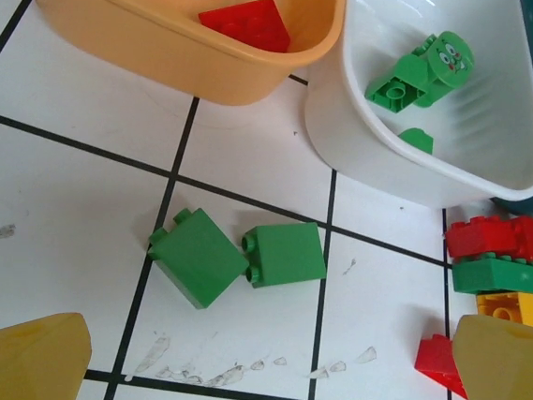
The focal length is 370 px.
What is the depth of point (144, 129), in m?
0.201
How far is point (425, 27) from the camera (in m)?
0.343
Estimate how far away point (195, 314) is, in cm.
18.3
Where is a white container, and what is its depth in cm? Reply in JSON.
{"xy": [485, 127], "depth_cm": 28.6}
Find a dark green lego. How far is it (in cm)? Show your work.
Pixel: (194, 254)
Endpoints: (173, 229), (225, 288)
Span in pixels = sqrt((225 - 173)**2 + (288 - 229)**2) = 79 px
True span ~ 3.8 cm
Depth = focal length * true span / span in pixels = 370 * 3.8 / 79 = 17.8 cm
